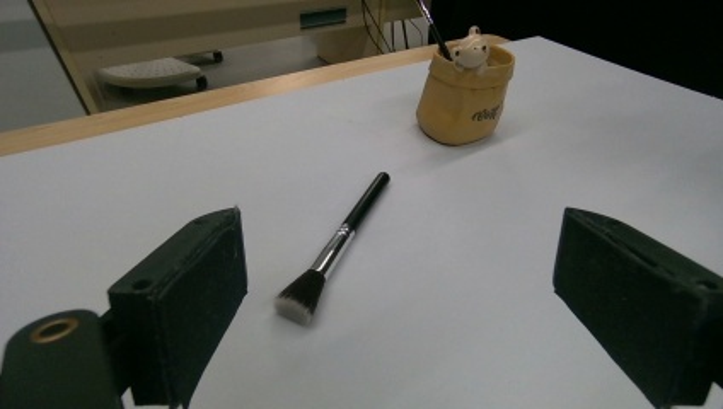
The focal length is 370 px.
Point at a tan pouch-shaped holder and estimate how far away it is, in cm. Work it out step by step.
Location: (462, 94)
Edge pixels: (425, 81), (502, 104)
Size in pixels = √((502 - 425)² + (104 - 81)²) = 80 px
Actual size ≈ 7.6 cm
Depth = focal length · actual size / size in pixels = 370 · 7.6 / 80 = 35.1 cm
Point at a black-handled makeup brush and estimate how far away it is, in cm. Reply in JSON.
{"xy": [297, 299], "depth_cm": 21.0}
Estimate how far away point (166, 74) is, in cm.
167.6
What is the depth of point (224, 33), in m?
1.37
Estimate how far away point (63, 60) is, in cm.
112.4
